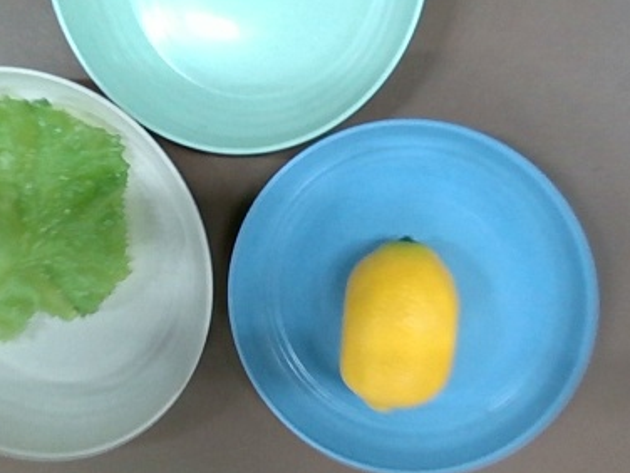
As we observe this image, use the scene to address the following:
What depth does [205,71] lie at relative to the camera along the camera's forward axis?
360 mm

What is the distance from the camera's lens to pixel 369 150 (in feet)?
1.10

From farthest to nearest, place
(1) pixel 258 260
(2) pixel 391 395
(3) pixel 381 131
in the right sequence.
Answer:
(1) pixel 258 260, (3) pixel 381 131, (2) pixel 391 395

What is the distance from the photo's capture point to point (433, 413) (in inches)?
14.23

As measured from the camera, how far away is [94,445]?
0.39m

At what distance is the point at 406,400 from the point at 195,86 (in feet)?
0.65

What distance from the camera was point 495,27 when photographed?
333mm

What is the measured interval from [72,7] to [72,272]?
13.8 cm

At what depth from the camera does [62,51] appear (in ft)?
1.27

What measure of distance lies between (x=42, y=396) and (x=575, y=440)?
12.66 inches

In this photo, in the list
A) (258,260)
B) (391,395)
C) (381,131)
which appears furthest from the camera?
(258,260)

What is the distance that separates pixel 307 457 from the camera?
1.305 ft

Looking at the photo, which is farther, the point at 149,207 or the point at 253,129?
the point at 149,207

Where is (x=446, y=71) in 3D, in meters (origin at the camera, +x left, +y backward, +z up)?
(-0.070, -0.343, 0.088)

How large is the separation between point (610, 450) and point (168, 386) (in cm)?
25.8

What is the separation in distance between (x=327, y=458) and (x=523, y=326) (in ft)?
0.48

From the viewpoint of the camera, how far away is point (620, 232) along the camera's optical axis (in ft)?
1.09

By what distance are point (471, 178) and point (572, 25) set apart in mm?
94

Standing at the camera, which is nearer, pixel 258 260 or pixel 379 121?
pixel 379 121

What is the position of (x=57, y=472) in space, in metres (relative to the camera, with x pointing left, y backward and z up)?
(0.166, -0.441, -0.154)

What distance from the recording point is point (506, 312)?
0.34 meters

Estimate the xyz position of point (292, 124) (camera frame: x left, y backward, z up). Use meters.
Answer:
(0.011, -0.342, 0.057)
